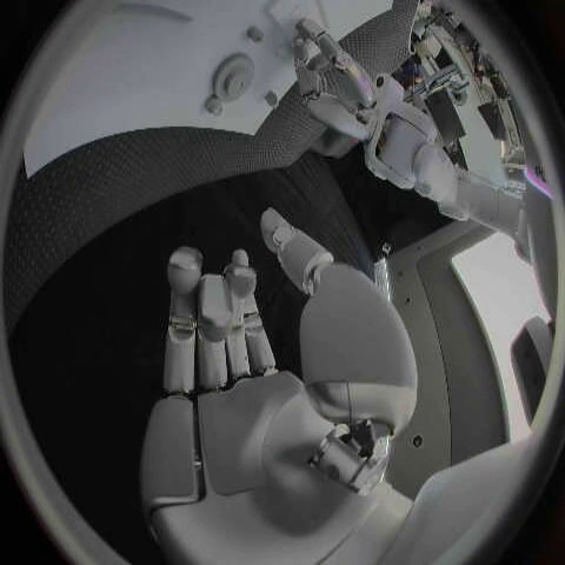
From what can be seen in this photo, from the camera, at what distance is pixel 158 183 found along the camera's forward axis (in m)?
0.206

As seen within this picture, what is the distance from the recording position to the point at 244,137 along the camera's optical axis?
11.49 inches

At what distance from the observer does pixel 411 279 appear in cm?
238.0

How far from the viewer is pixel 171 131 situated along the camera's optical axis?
0.491 ft

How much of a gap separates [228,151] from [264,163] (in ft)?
0.751

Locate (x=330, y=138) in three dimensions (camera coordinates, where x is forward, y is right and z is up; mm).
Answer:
(1249, 504, 1110)

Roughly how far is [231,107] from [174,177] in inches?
5.52

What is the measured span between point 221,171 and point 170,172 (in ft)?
0.528

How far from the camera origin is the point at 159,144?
15.0 cm

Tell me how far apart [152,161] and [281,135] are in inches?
14.70

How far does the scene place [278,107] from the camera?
10.56 inches

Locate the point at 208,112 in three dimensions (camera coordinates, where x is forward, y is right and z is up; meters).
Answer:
(0.157, -0.094, 0.185)

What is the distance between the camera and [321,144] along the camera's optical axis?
131.0cm

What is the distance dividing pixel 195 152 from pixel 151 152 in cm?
9.2

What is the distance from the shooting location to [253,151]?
0.375 m

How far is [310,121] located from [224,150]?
0.325 m

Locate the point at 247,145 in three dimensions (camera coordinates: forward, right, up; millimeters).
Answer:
(331, -74, 268)

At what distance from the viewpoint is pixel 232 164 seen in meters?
0.356
